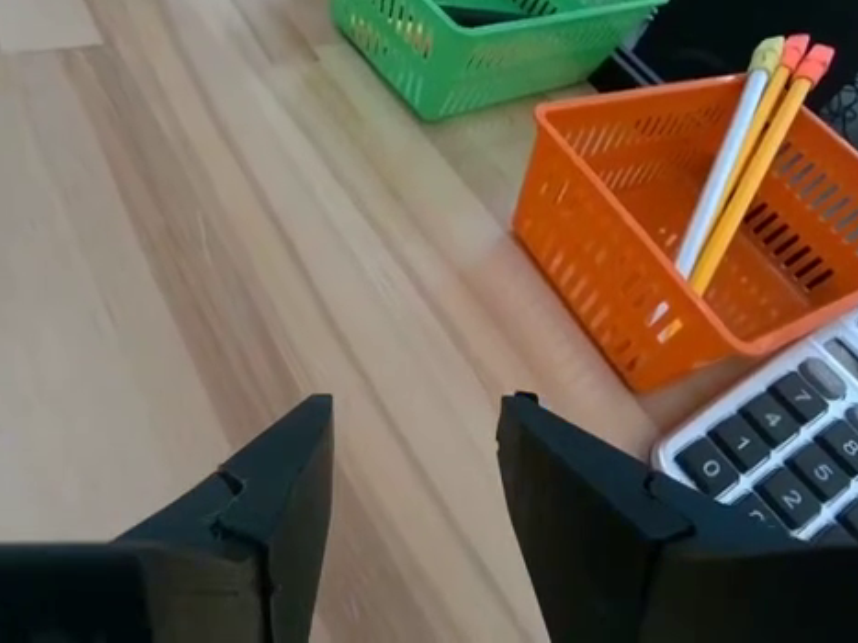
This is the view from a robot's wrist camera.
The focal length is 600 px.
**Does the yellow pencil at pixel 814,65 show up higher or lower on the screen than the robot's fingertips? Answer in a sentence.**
The yellow pencil at pixel 814,65 is higher in the 2D image.

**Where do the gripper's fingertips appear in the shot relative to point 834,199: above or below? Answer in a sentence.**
The gripper's fingertips appear below point 834,199 in the shot.

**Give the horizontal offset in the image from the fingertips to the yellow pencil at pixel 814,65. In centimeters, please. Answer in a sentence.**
To be in line with the yellow pencil at pixel 814,65, the fingertips should slide 19.1 cm to the right.

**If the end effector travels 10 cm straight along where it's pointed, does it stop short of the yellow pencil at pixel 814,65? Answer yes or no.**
Yes

